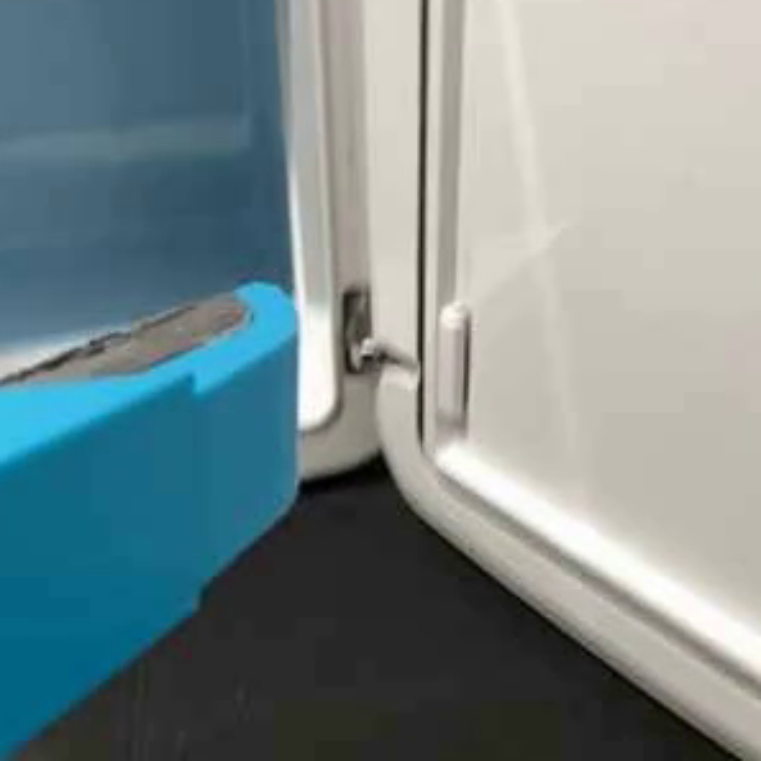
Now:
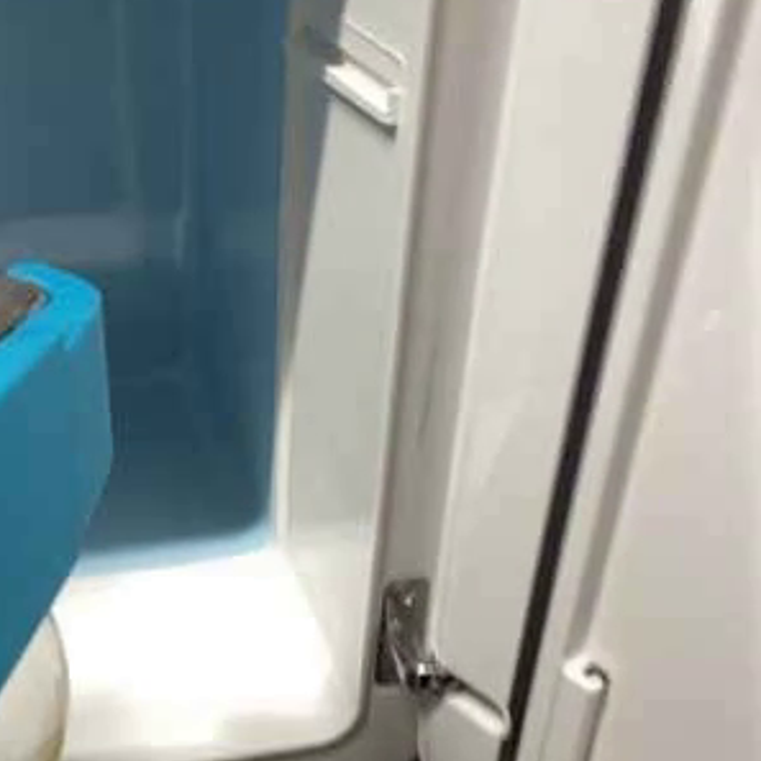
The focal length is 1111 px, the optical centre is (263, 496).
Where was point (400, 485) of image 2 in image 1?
[342, 208]
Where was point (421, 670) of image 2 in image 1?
[366, 352]
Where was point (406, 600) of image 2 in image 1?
[358, 308]
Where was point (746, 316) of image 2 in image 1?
[498, 20]
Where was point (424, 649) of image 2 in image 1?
[370, 337]
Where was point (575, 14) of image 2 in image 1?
out of view
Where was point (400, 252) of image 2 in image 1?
[316, 25]
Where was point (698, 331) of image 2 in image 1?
[477, 39]
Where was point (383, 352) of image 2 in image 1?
[318, 105]
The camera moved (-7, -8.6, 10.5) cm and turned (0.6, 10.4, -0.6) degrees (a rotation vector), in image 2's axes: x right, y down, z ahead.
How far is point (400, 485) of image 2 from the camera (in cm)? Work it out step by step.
In image 1: (342, 208)
Lens distortion: small
With the camera's turn undone = (342, 208) rotated by (-0.6, -10.4, 0.6) degrees = (143, 219)
Shift in y = 219 - 485 = -266 px
Pixels from centre = 219 - 496 = -277 px
Depth = (focal length * move down - pixels from centre * move ahead) / shift = (1111 * (-8.6) - (-277) * 10.5) / (-266) = (-9554.6 - (-2908.5)) / (-266) = -6646.1 / (-266) = 25.0 cm
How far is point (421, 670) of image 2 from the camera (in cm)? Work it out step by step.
In image 1: (366, 352)
Lens distortion: small
With the camera's turn undone = (366, 352) rotated by (-0.6, -10.4, 0.6) degrees = (165, 364)
Shift in y = 364 - 670 = -306 px
Pixels from centre = 364 - 496 = -132 px
Depth = (focal length * move down - pixels from centre * move ahead) / shift = (1111 * (-8.6) - (-132) * 10.5) / (-306) = (-9554.6 - (-1386)) / (-306) = -8168.6 / (-306) = 26.7 cm
